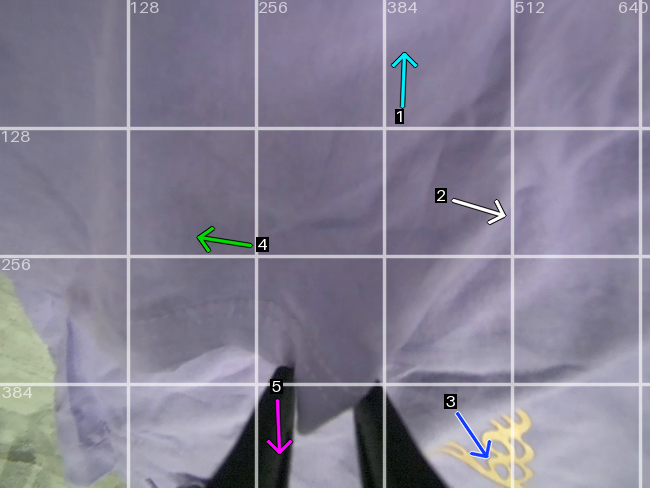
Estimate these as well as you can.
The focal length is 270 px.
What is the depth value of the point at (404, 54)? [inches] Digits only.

2.3

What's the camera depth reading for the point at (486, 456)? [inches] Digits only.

4.1

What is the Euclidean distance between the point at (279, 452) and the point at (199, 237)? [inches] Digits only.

2.4

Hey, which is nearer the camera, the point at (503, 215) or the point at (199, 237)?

point at (503, 215)

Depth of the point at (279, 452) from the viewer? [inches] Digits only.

3.0

